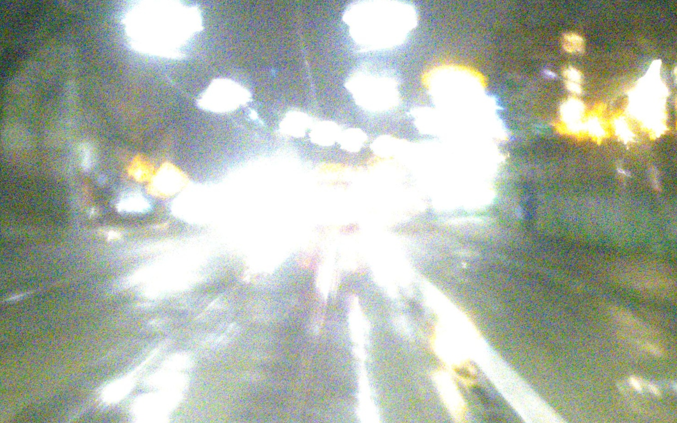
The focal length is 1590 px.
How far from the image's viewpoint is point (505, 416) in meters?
10.5

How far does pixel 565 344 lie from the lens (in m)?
15.8

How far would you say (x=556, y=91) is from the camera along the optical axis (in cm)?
5774

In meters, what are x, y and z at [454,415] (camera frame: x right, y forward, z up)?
(0.77, 10.59, -1.36)

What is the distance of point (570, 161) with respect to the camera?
154 ft

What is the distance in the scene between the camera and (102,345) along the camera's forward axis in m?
15.4

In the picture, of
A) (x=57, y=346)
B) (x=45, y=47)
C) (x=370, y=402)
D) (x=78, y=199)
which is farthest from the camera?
(x=78, y=199)

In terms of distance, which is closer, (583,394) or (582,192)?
(583,394)

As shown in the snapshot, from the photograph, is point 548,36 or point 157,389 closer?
point 157,389

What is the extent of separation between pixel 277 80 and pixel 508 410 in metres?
50.6

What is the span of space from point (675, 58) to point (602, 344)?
29.1 metres

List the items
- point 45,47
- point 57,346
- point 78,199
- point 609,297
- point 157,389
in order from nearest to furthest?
point 157,389 → point 57,346 → point 609,297 → point 45,47 → point 78,199

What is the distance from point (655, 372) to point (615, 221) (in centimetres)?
2492

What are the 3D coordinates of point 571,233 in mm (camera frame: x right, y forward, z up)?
(6626, 44946, -605)

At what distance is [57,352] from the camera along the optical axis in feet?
46.2

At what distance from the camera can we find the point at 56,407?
1123cm

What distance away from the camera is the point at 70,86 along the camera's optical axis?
172ft

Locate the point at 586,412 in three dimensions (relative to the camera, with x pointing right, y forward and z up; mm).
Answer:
(1725, 11002, -1388)

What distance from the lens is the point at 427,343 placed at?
51.7 feet

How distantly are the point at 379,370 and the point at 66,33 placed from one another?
31.5 meters

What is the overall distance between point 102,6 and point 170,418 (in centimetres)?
3243

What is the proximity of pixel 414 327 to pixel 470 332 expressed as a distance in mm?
1254

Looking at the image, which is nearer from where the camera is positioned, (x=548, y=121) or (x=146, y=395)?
(x=146, y=395)
